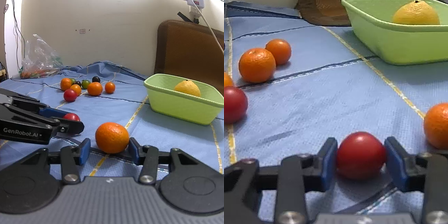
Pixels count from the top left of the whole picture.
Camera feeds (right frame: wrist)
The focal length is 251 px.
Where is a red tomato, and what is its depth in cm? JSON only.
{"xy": [360, 159], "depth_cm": 13.7}
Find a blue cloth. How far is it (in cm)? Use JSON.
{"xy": [308, 107], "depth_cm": 21.5}
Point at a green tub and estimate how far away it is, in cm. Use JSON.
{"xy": [412, 38], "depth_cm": 26.6}
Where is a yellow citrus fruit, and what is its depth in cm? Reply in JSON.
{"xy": [416, 13], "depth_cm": 31.9}
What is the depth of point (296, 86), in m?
0.24
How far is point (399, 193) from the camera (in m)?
0.15
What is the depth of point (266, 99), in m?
0.22
